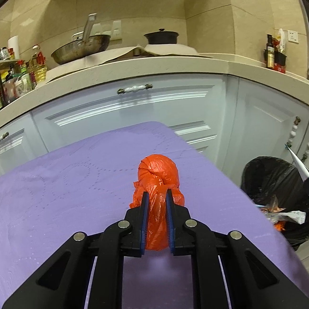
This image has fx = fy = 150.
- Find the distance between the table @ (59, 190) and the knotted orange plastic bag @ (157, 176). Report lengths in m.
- around 0.187 meters
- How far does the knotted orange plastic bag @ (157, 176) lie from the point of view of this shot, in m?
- around 0.133 meters
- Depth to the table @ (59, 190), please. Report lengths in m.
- around 0.208 meters
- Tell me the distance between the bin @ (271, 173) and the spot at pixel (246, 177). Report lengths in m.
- around 0.120 meters
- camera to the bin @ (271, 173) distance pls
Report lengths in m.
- around 0.342 meters
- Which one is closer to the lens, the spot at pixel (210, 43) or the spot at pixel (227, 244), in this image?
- the spot at pixel (227, 244)
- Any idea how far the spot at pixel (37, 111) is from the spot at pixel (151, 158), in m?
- around 0.497 meters
